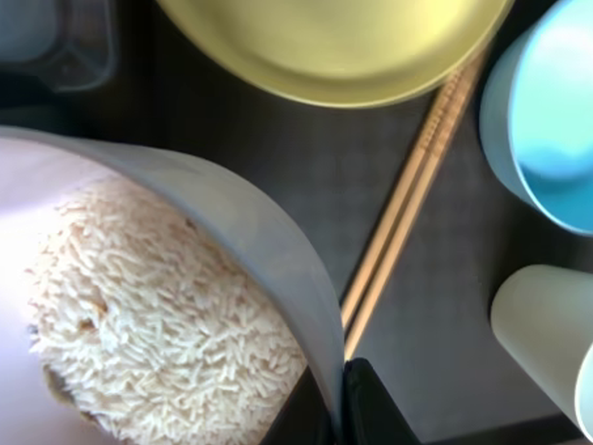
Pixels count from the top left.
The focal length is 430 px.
[request] Looking from the camera, how much further away is pixel <454, 217> than pixel <15, 143>?
[reply] Close to 142 mm.
[request] Looking from the camera, how much further away is pixel <393, 223> than pixel <81, 365>?
[reply] Close to 108 mm.
[request] Looking from the camera, how much further away is pixel <460, 54> than pixel <9, 203>?
[reply] Close to 89 mm.
[request] Depth to pixel <15, 276>, please.
[reply] Its depth is about 120 mm.
[request] Estimate, in the real 3D scene, the distance from pixel <9, 203> to pixel <393, 223>.
[reply] 175 mm or so.
[request] Straight-line distance, pixel <15, 143> to pixel <460, 54>?
[reply] Straight line: 185 mm.
